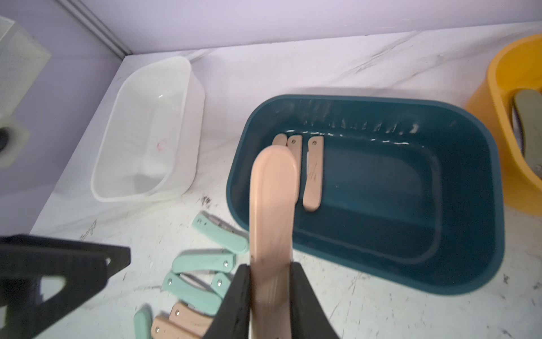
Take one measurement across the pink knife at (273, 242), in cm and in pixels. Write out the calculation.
Physical size ~ 2.1 cm
Edges: (249, 241), (292, 243)
Size in pixels = sqrt((292 - 249)**2 + (243 - 241)**2) = 43 px
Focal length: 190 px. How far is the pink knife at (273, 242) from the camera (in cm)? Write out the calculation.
Depth = focal length * physical size / size in pixels = 190 * 2.1 / 43 = 9.3 cm
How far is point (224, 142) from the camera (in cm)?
33.6
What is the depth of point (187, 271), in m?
0.268
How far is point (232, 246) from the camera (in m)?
0.260
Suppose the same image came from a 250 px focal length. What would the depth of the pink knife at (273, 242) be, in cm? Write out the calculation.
Depth = focal length * physical size / size in pixels = 250 * 2.1 / 43 = 12.2 cm
